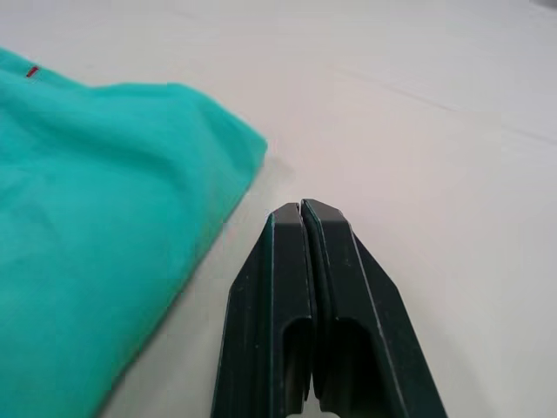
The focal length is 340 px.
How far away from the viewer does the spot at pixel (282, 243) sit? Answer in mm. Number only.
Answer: 69
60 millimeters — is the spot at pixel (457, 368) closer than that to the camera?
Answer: no
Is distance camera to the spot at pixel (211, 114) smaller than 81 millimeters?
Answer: no
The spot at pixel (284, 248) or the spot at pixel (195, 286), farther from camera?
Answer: spot at pixel (195, 286)
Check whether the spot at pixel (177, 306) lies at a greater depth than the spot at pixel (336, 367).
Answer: yes
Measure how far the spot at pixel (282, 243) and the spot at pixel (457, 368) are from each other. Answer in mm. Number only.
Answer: 62
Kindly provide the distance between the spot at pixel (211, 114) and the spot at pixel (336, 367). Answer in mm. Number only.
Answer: 99
